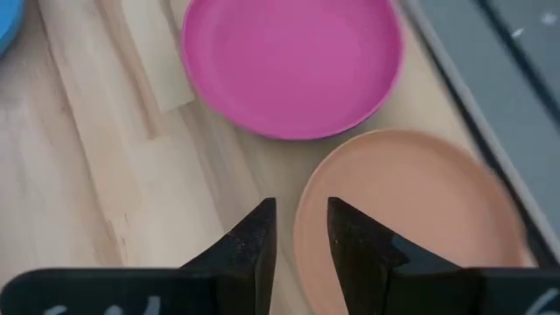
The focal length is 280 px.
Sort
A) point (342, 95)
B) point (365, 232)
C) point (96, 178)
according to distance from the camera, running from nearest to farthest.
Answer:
point (365, 232), point (342, 95), point (96, 178)

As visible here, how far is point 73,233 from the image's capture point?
0.30 meters

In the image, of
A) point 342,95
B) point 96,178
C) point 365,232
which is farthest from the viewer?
point 96,178

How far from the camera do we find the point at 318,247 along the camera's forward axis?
26.2 centimetres

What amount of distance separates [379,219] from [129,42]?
0.35 metres

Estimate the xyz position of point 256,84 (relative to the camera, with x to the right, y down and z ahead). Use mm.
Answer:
(-21, -71, 271)

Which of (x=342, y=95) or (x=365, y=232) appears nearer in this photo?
(x=365, y=232)

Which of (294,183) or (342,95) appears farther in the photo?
(294,183)

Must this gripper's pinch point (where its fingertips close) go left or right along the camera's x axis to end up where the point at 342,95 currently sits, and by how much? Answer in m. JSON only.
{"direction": "right", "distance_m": 0.048}

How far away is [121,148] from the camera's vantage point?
0.32 metres

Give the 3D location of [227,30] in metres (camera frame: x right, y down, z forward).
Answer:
(-0.050, -0.127, 0.279)

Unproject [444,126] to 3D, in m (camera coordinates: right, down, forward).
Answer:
(0.186, -0.036, 0.316)

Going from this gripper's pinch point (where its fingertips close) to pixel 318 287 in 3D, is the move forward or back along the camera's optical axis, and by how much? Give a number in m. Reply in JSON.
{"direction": "forward", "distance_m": 0.145}

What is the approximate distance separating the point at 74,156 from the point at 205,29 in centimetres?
20.3

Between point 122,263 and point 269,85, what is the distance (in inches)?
9.31

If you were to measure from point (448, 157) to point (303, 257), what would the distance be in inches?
6.86

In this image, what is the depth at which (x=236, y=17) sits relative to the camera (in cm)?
28.1

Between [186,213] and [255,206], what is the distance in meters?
0.07

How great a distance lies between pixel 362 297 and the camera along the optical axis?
0.07 metres

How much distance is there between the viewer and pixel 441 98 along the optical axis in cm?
32.4

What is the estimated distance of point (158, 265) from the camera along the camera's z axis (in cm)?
29.2

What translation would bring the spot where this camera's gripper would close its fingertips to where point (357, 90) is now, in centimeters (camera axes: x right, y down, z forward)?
(6.2, -8.1, 15.0)

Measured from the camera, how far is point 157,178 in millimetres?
310

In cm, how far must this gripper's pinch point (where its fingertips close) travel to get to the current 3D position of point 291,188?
20.0

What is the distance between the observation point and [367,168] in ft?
0.91

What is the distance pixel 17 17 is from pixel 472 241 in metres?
0.55
